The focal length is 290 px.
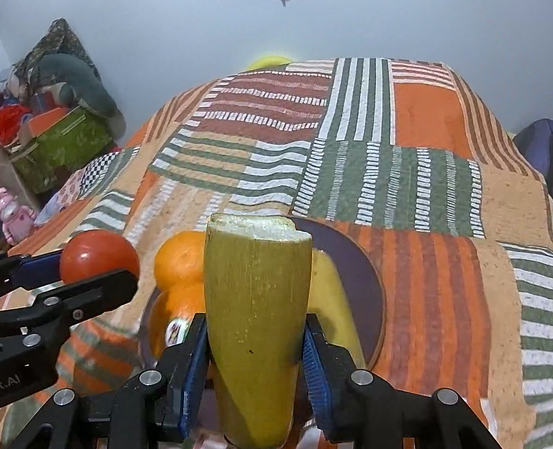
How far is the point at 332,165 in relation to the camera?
34.8cm

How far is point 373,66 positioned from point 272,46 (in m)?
0.752

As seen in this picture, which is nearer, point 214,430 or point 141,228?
point 214,430

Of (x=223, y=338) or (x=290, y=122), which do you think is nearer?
(x=223, y=338)

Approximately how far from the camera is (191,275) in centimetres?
21.2

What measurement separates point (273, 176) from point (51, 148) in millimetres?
1310

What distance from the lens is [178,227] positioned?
310mm

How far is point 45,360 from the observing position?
0.064 m

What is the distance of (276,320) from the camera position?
0.298 ft

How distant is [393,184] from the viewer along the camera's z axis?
0.309 meters

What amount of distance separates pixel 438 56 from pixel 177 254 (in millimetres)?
1242

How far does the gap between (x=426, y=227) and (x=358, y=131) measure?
0.535ft

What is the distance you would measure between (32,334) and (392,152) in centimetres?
37.2

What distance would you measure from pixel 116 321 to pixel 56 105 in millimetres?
1474

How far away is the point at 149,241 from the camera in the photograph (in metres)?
0.290

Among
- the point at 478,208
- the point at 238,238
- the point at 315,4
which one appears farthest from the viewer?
the point at 315,4

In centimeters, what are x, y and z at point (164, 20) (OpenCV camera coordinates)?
(-46.5, -92.4, 99.4)

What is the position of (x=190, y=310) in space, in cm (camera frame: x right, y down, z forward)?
(-5.0, 5.0, 16.0)

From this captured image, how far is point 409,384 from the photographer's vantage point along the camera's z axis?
149 mm

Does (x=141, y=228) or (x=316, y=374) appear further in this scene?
(x=141, y=228)

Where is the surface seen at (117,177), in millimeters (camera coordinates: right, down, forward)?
(-255, -82, 420)

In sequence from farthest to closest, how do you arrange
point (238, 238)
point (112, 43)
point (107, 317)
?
point (112, 43) → point (107, 317) → point (238, 238)

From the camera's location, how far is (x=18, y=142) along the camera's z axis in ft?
3.325
